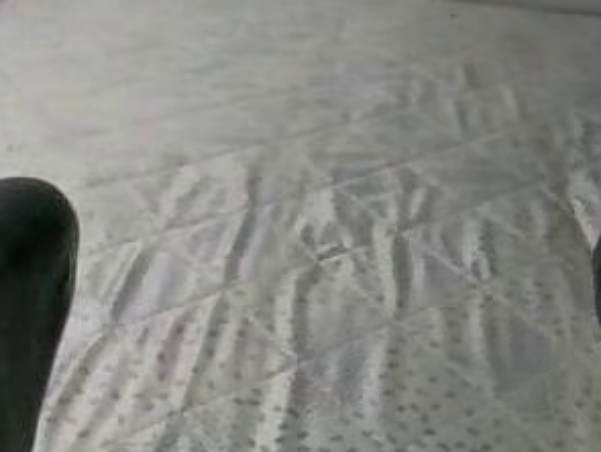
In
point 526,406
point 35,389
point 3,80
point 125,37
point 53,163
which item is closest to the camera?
point 35,389

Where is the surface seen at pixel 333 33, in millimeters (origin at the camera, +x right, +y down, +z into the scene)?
(45, -270, 1143)

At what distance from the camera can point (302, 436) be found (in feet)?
1.851

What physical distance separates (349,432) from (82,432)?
17.8 cm

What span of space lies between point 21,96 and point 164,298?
1.276ft

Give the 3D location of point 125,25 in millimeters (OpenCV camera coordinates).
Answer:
(-240, -275, 1113)

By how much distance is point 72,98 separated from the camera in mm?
929

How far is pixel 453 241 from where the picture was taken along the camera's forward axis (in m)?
0.765

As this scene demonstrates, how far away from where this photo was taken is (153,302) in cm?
65.9

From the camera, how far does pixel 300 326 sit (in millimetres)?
653

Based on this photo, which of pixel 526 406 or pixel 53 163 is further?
pixel 53 163

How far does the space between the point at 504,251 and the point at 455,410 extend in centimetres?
20.9

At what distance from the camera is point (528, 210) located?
0.818 meters

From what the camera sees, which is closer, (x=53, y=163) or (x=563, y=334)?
(x=563, y=334)

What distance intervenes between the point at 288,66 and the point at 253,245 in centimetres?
38.2

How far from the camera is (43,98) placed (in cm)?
92.3

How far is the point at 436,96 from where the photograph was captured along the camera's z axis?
3.293 feet

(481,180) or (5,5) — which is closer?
(481,180)

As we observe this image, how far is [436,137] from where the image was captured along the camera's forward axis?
922 mm

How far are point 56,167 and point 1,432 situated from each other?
29.89 inches

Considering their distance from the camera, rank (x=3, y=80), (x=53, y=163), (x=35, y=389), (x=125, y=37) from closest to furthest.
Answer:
(x=35, y=389)
(x=53, y=163)
(x=3, y=80)
(x=125, y=37)

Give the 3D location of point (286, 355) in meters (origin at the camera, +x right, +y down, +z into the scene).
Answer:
(-0.011, 0.096, 0.626)

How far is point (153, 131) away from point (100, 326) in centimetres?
30.8
